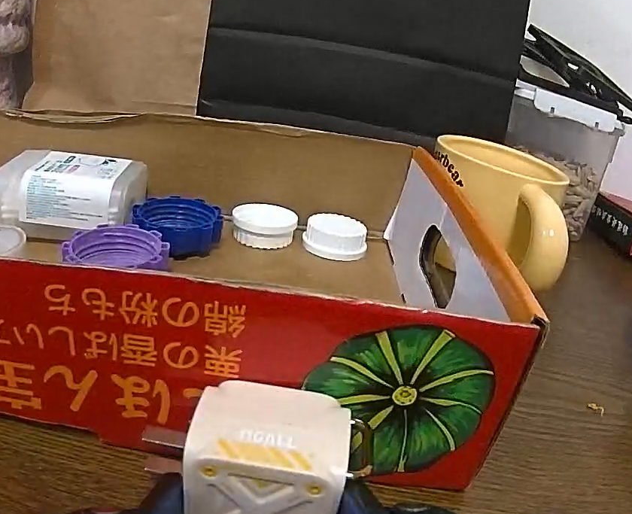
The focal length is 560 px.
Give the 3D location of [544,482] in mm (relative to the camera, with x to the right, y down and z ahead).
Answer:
(92, 84, 195)

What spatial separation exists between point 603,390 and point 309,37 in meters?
0.335

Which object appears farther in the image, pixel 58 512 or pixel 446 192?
pixel 446 192

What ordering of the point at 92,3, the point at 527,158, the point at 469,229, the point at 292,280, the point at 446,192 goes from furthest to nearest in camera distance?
the point at 92,3, the point at 527,158, the point at 292,280, the point at 446,192, the point at 469,229

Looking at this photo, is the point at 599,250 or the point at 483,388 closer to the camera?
the point at 483,388

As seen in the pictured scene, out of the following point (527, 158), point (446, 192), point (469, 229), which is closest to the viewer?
point (469, 229)

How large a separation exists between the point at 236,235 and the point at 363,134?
0.555ft

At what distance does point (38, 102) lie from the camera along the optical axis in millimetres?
520

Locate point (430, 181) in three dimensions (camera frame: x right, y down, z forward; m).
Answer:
(0.064, -0.043, 0.309)

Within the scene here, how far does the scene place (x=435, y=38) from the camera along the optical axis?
41.9cm

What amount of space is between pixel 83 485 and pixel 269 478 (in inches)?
2.83

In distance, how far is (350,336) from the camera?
0.153m

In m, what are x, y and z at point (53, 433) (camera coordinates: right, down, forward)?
(-0.091, 0.059, 0.173)

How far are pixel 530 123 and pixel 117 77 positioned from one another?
0.368 meters

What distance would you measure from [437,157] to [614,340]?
0.164m

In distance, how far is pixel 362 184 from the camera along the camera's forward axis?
356mm

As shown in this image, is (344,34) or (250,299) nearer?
(250,299)

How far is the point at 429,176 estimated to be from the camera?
0.312m

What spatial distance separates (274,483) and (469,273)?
0.125 meters

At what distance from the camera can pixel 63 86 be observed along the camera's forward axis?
1.670 ft

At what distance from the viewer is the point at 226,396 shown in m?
0.152

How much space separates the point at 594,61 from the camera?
51.0cm

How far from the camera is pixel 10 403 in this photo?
0.166 metres
